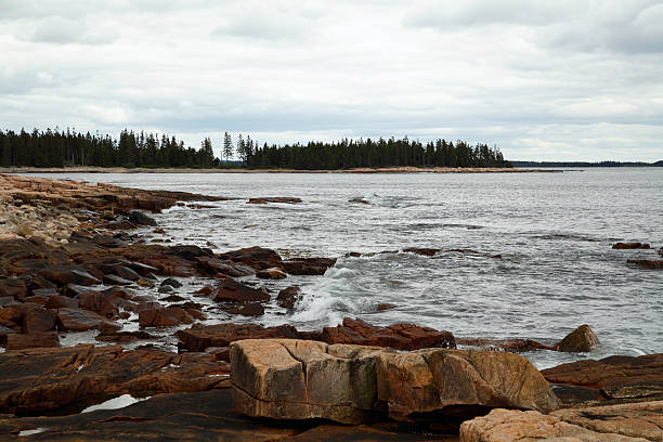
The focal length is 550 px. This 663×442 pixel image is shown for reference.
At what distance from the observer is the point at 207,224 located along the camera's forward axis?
115 feet

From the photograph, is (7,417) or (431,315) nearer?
(7,417)

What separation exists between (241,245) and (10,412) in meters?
19.4

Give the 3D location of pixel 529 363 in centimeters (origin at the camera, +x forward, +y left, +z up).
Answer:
(600, -214, -154)

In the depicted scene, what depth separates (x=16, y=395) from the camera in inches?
267

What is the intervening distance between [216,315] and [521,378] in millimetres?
8507

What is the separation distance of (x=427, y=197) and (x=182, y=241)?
48329 millimetres

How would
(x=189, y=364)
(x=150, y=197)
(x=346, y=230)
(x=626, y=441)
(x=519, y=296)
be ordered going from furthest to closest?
(x=150, y=197) > (x=346, y=230) > (x=519, y=296) > (x=189, y=364) > (x=626, y=441)

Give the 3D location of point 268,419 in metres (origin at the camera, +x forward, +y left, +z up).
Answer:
(5.94, 0.68, -2.13)

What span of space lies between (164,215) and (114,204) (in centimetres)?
395

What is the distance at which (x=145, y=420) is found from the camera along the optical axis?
6020 millimetres

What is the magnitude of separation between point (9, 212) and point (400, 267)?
1855cm

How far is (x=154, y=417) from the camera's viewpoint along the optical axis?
6.14 m

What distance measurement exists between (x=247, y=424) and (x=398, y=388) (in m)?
1.63

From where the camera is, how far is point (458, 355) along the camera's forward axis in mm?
5875

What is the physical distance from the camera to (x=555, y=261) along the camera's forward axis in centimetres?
2198

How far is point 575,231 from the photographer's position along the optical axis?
3331cm

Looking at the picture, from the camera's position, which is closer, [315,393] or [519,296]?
[315,393]

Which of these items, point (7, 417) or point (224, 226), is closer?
point (7, 417)

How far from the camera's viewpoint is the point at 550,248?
25672mm

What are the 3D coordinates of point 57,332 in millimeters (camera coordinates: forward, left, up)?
(10719, 5292, -2148)

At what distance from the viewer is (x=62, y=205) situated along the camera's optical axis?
36.0 meters

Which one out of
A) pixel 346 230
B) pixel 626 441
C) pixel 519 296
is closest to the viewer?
pixel 626 441
